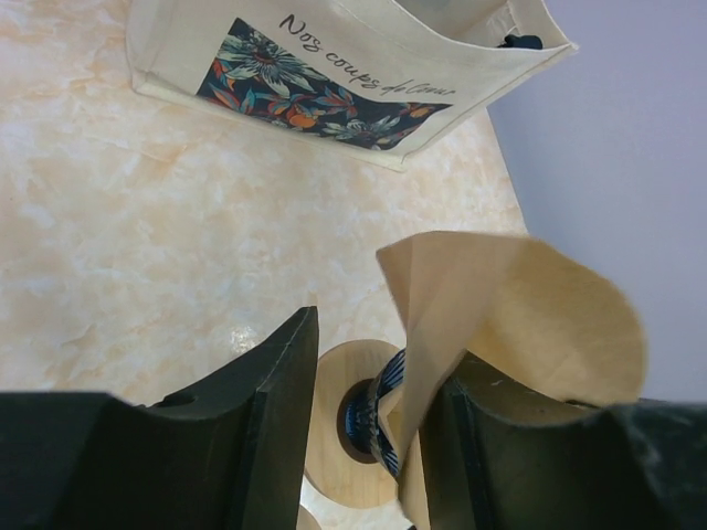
[request] Which is farther from the spot the photo was taken from, the spot at pixel (x=318, y=61) or the spot at pixel (x=442, y=381)?
(a) the spot at pixel (x=318, y=61)
(b) the spot at pixel (x=442, y=381)
[reply] a
[request] Who's farther from the camera here, the spot at pixel (x=345, y=469) or the spot at pixel (x=652, y=351)?
(a) the spot at pixel (x=652, y=351)
(b) the spot at pixel (x=345, y=469)
[reply] a
[request] Distance, the spot at pixel (x=345, y=469) to the spot at pixel (x=450, y=368)?
(a) 24 centimetres
(b) 15 centimetres
[reply] a
[request] Check whether the spot at pixel (x=450, y=368) lies at a greater depth than the spot at pixel (x=314, y=88).
(a) Yes
(b) No
[reply] b
[request] Depth reading at the spot at pixel (x=114, y=340)?
(a) 19 centimetres
(b) 36 centimetres
[reply] b
